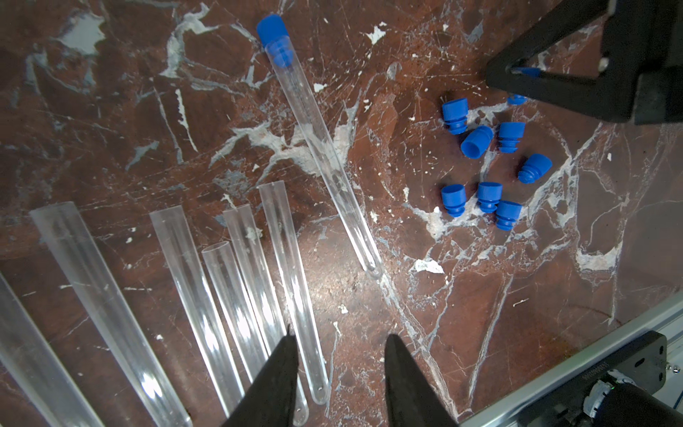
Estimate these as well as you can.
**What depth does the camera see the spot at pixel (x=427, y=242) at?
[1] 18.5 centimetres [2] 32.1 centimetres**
[1] 18.5 centimetres

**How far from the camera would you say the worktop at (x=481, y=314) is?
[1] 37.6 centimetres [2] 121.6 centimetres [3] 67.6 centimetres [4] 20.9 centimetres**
[4] 20.9 centimetres

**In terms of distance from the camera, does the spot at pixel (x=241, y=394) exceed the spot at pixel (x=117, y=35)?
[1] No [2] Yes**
[2] Yes

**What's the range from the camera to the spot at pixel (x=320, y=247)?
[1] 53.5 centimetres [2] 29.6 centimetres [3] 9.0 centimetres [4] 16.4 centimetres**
[4] 16.4 centimetres

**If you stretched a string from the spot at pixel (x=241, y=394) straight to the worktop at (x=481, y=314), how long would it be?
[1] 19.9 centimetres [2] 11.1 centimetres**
[1] 19.9 centimetres

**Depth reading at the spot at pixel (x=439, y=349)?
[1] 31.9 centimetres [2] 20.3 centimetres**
[2] 20.3 centimetres

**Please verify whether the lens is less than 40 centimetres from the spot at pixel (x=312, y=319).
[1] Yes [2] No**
[1] Yes

